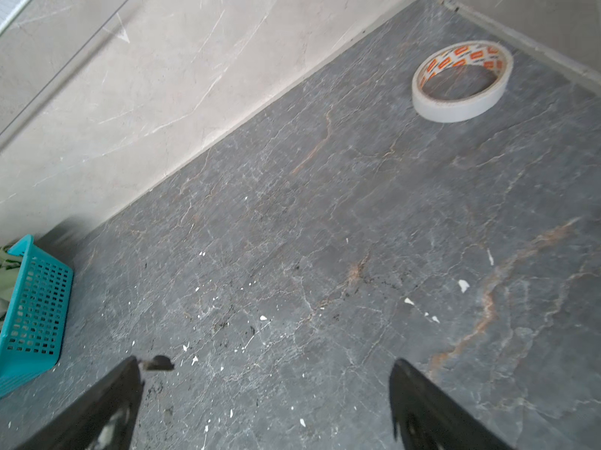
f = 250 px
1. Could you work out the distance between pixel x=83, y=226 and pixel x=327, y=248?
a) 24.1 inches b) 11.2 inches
a) 24.1 inches
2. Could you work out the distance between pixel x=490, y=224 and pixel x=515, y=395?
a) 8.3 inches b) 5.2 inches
b) 5.2 inches
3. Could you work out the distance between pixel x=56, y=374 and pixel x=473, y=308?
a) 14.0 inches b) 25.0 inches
b) 25.0 inches
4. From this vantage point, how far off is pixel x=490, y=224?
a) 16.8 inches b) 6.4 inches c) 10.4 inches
c) 10.4 inches
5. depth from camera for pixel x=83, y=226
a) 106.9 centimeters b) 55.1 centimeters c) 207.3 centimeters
b) 55.1 centimeters
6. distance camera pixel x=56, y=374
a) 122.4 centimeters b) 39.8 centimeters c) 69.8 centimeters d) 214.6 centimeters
b) 39.8 centimeters
